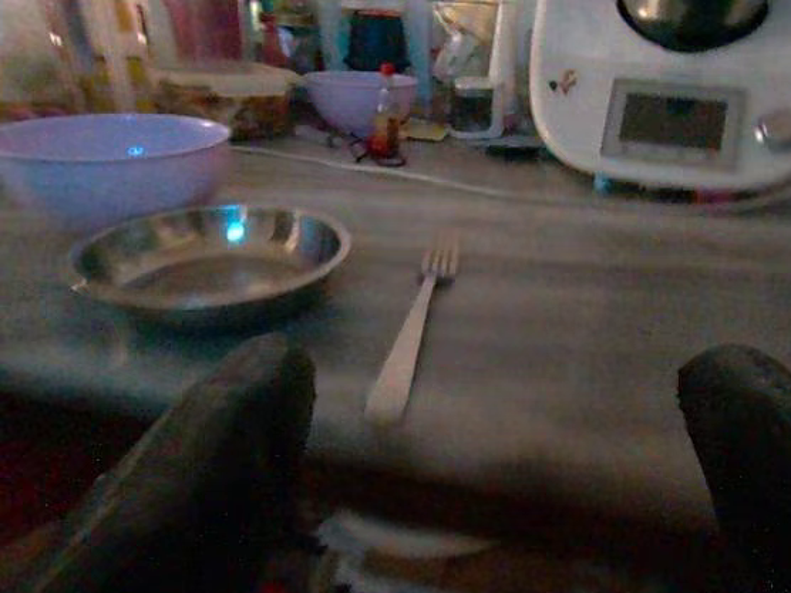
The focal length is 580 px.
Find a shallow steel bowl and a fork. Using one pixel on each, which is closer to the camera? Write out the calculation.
Shallow steel bowl: at (211, 256), depth ≈ 32.7 cm
Fork: at (410, 334), depth ≈ 28.0 cm
Depths: 28.0 < 32.7
Closer: fork
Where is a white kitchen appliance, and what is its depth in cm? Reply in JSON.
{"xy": [697, 86], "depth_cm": 51.2}
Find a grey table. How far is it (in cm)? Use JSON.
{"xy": [598, 327], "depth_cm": 30.6}
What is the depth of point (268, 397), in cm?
7.9
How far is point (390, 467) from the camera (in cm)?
21.7
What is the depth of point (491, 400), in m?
0.24
